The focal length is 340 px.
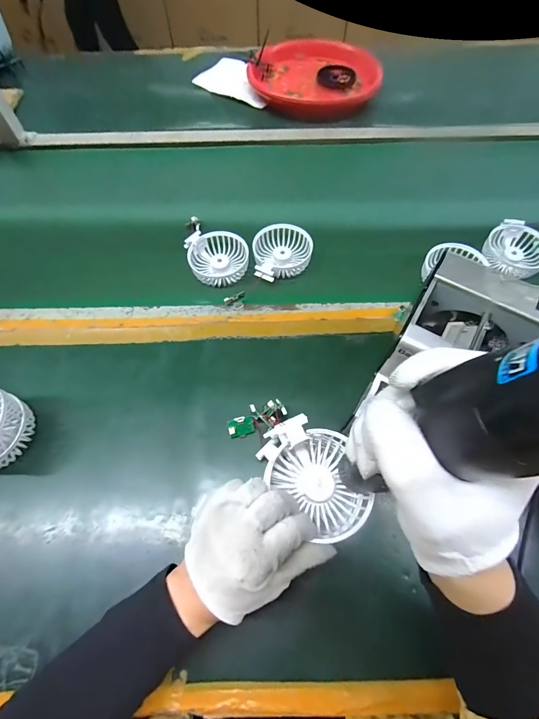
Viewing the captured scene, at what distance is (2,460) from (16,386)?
0.309 ft

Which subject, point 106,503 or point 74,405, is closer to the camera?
point 106,503

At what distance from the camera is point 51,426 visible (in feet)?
1.372

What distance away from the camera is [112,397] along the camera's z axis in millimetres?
428

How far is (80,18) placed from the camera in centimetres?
150.8

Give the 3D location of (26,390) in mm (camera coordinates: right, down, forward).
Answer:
(-308, 39, 430)

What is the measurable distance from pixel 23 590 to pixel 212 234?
0.486 metres

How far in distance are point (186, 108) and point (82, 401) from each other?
702 millimetres

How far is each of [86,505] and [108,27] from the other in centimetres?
218.8

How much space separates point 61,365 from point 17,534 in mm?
197

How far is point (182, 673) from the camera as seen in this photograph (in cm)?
30.4

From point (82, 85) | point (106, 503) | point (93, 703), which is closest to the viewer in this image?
point (93, 703)

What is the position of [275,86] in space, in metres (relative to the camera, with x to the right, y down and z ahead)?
(0.012, -0.576, 0.716)

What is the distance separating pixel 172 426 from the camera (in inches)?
15.99

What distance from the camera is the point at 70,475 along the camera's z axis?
1.282 ft

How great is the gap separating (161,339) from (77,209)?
34.3 cm

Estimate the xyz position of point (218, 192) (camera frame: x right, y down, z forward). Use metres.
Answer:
(-0.104, -0.339, 0.688)

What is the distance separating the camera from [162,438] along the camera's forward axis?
1.318ft

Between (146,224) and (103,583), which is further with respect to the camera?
(146,224)

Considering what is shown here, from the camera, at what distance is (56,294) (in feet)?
1.943

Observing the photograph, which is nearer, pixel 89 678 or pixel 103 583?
pixel 89 678

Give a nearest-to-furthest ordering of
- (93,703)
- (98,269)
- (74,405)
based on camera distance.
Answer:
1. (93,703)
2. (74,405)
3. (98,269)

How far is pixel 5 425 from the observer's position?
1.232 feet
